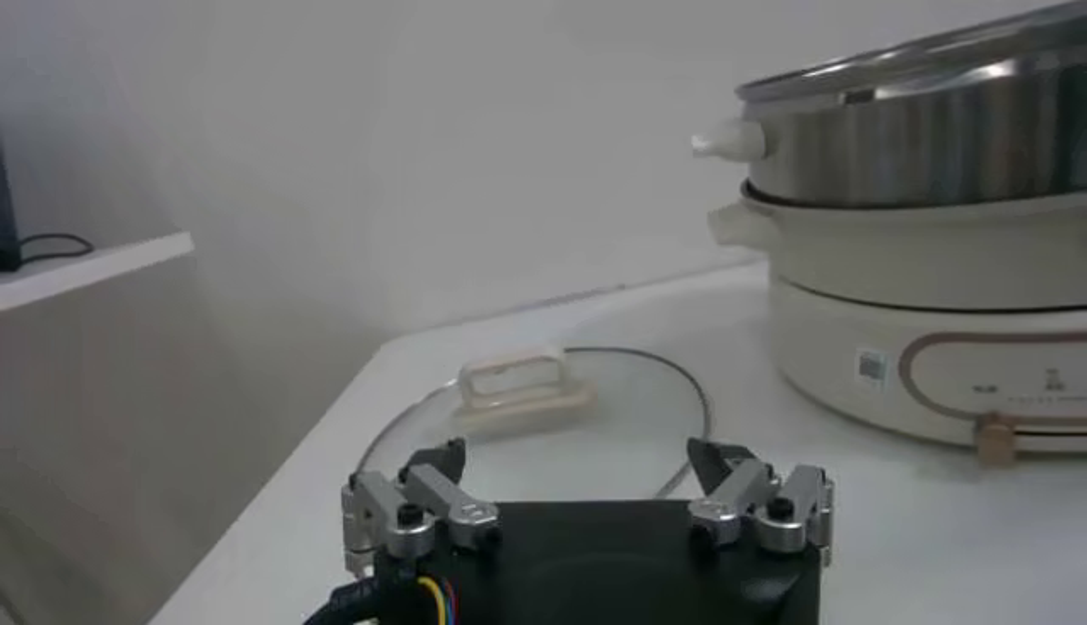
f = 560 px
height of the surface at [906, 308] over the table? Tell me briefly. Measured up from the table, the surface at [906, 308] is at 93 mm.
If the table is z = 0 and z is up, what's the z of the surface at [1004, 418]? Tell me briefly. Relative to the table, the height of the surface at [1004, 418] is 35 mm.
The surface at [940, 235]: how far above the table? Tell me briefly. Measured up from the table, the surface at [940, 235] is at 135 mm.
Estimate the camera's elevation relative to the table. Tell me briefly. The camera is 237 mm above the table.
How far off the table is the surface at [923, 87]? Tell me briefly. The surface at [923, 87] is 207 mm above the table.
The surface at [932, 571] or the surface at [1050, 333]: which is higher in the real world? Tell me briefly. The one that's higher is the surface at [1050, 333].
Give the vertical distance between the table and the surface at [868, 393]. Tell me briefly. Relative to the table, the height of the surface at [868, 393] is 35 mm.
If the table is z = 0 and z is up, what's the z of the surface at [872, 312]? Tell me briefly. Relative to the table, the height of the surface at [872, 312] is 88 mm.
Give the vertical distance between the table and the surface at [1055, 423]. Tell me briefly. Measured up from the table, the surface at [1055, 423] is at 33 mm.
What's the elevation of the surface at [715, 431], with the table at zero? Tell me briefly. Relative to the table, the height of the surface at [715, 431] is 0 mm.
